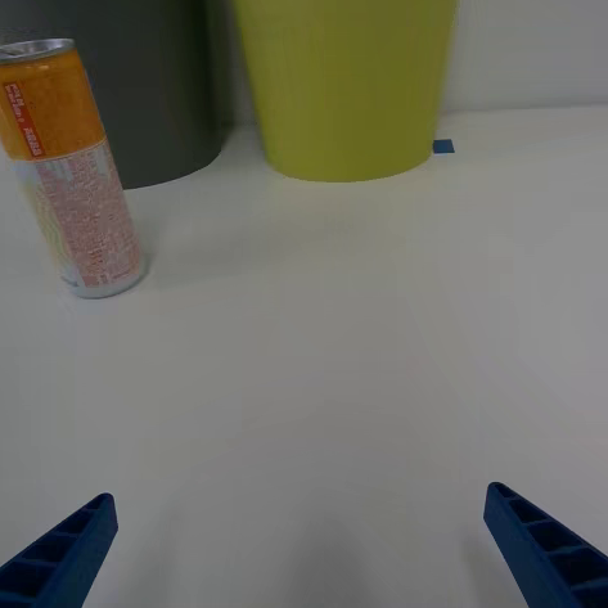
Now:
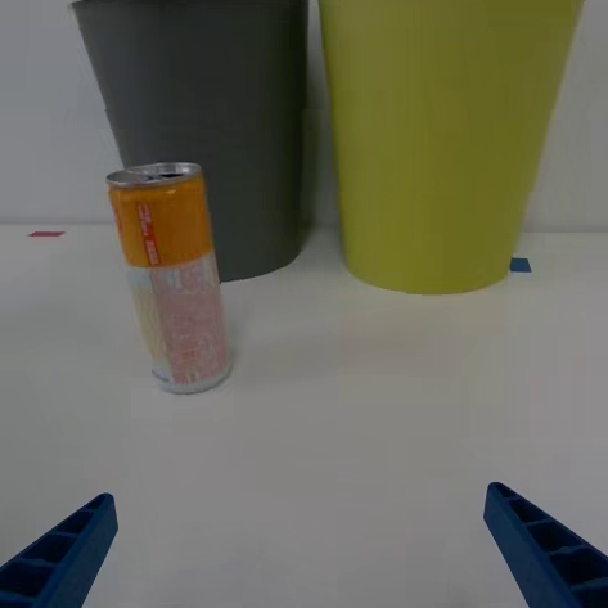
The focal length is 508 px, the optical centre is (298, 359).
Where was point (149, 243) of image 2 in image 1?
[28, 131]
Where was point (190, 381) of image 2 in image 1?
[102, 283]
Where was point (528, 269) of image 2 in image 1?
[452, 150]
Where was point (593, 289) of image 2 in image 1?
[514, 167]
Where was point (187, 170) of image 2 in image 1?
[59, 45]
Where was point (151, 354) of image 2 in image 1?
[56, 258]
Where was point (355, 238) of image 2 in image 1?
[272, 129]
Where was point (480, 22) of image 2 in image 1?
out of view
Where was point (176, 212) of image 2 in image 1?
[52, 93]
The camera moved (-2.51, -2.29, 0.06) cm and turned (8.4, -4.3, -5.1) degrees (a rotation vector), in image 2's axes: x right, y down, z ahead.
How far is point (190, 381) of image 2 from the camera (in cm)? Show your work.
Match in image 1: (102, 283)
Lens distortion: small
Corrected for the turn = (102, 283) rotated by (-8.4, 4.3, 5.1) degrees = (151, 344)
Shift in x = 151 − 190 = -39 px
Pixels from centre = 151 − 298 = -147 px
Depth = (focal length × move right − pixels from centre × move ahead) / shift = (508 × (-2.51) − (-147) × 0.06) / (-39) = (-1275.08 − (-8.82)) / (-39) = -1266.26 / (-39) = 32.5 cm
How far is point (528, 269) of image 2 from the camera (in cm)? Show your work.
Match in image 1: (452, 150)
Lens distortion: small
Corrected for the turn = (452, 150) rotated by (-8.4, 4.3, 5.1) degrees = (501, 244)
Shift in x = 501 − 528 = -27 px
Pixels from centre = 501 − 298 = 203 px
Depth = (focal length × move right − pixels from centre × move ahead) / shift = (508 × (-2.51) − 203 × 0.06) / (-27) = (-1275.08 − 12.18) / (-27) = -1287.26 / (-27) = 47.7 cm
